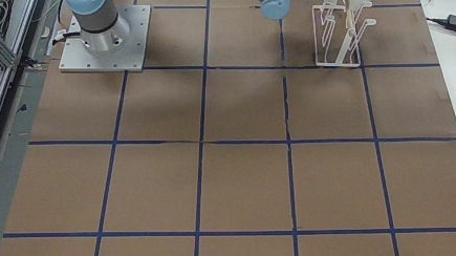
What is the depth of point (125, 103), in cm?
112.5
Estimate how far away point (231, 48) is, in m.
1.220
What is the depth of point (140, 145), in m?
1.061
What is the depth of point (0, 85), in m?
1.920
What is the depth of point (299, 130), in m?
1.078
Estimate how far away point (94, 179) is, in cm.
101.2
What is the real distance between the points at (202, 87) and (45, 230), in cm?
54.4
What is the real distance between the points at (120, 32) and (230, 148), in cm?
48.5
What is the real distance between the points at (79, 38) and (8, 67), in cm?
101.8
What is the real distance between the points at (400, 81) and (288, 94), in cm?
33.8
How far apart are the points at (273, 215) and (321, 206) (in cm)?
12.5
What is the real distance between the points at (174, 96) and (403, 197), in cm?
67.6
